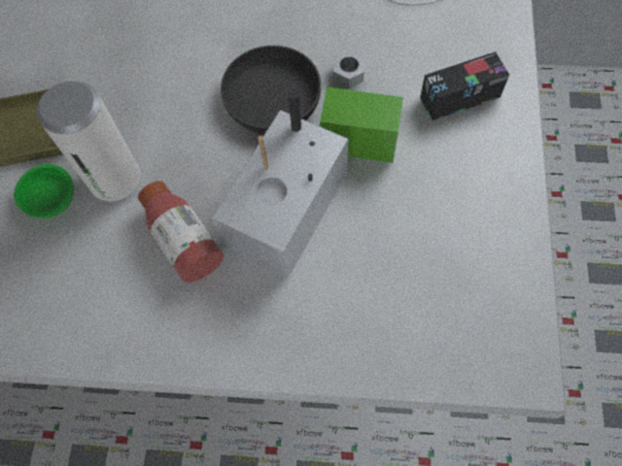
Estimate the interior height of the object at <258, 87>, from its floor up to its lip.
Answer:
2.0 cm
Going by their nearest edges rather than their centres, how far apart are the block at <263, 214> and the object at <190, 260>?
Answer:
0.5 cm
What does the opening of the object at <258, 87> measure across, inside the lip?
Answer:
10.1 cm
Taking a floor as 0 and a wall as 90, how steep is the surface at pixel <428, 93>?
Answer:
89 degrees
